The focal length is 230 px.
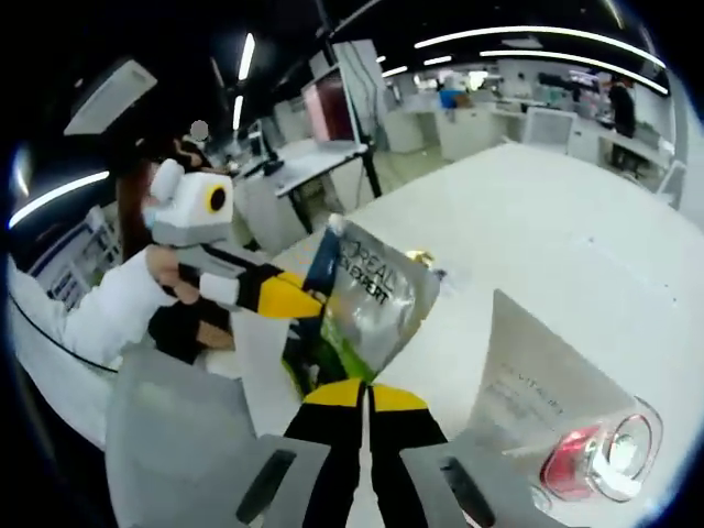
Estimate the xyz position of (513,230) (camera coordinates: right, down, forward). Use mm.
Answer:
(266, -79, 357)

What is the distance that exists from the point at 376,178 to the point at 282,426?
0.773 m

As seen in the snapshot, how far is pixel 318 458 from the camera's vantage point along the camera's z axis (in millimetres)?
47

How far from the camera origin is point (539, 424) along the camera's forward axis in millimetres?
58

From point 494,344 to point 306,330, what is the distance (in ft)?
0.481

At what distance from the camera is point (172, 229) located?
0.139 m

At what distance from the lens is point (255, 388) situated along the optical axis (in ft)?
0.884

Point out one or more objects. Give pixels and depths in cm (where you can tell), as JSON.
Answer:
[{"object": "clear jar", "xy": [600, 457]}, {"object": "pouch", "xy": [369, 303], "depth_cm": 13.0}]

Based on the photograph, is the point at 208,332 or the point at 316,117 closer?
the point at 208,332

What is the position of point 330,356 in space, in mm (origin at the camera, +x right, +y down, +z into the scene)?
(-25, 59, 156)

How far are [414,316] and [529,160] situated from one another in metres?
0.824

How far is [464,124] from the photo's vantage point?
2035mm

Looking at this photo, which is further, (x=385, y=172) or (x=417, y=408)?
(x=385, y=172)

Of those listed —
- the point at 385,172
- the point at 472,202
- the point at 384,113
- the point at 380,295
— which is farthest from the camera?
the point at 384,113

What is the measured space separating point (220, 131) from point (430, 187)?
14.778 ft

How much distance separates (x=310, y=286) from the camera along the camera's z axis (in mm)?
186

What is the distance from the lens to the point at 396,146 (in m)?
3.275

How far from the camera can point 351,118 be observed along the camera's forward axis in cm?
48.1
